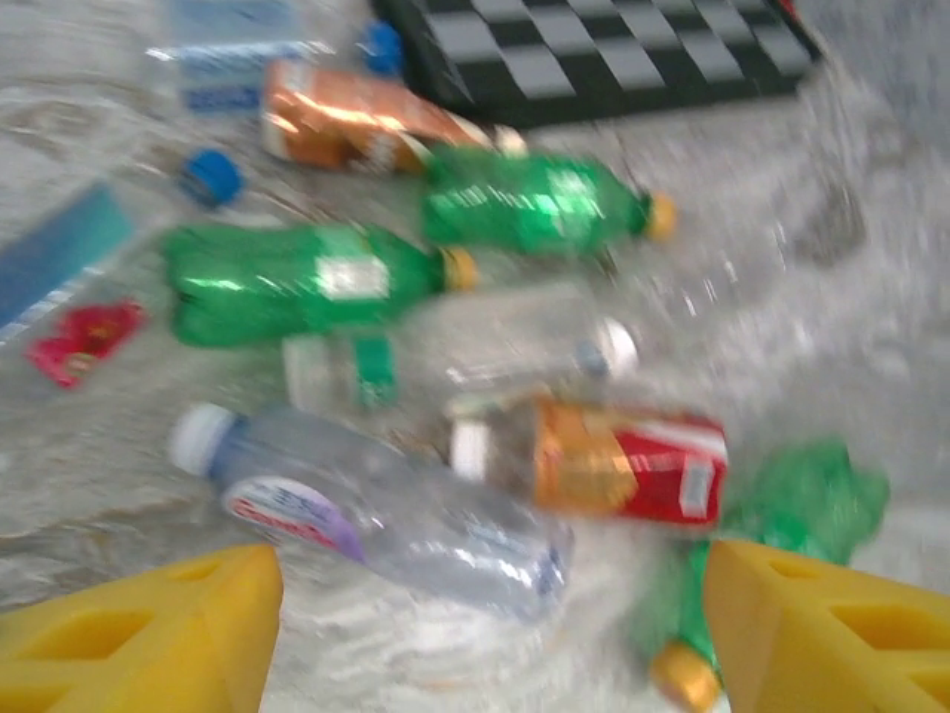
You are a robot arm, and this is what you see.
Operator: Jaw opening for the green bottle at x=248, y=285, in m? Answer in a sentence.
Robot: A gripper closing on the green bottle at x=248, y=285 needs an opening of about 0.054 meters.
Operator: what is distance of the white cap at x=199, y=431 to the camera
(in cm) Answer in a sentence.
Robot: The white cap at x=199, y=431 is at a depth of 25.3 centimeters.
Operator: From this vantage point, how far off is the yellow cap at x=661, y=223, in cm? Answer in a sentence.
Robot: The yellow cap at x=661, y=223 has a depth from the camera of 37.0 centimeters.
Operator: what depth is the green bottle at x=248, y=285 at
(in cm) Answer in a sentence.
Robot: The estimated depth of the green bottle at x=248, y=285 from the camera is 27.2 centimeters.
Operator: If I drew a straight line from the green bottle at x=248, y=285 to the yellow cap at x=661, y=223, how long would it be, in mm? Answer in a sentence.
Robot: As the crow flies, the green bottle at x=248, y=285 to the yellow cap at x=661, y=223 is 250 millimeters.
